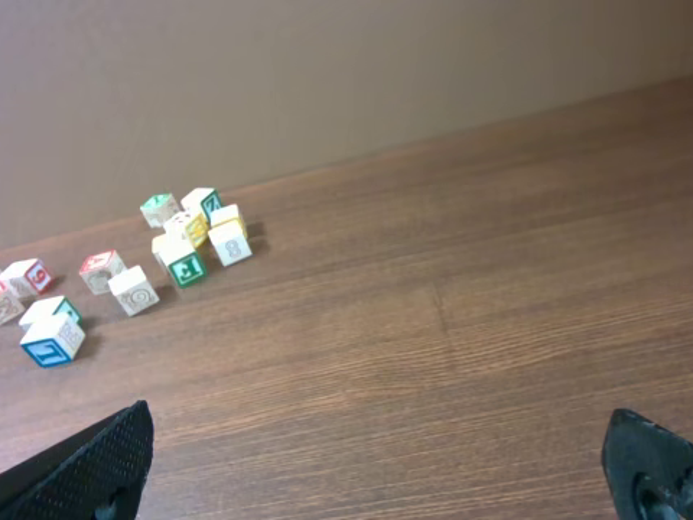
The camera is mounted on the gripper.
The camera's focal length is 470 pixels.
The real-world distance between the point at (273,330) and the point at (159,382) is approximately 0.09 metres.
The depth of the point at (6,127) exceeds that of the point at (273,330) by 0.19 metres.
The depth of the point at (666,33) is 0.55 metres.
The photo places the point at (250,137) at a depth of 0.60 metres.
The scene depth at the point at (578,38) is 0.55 metres.
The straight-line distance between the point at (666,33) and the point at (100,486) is 0.72 metres.
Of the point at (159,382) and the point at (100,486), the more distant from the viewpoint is the point at (159,382).
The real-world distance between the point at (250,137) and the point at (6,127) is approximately 0.28 metres.
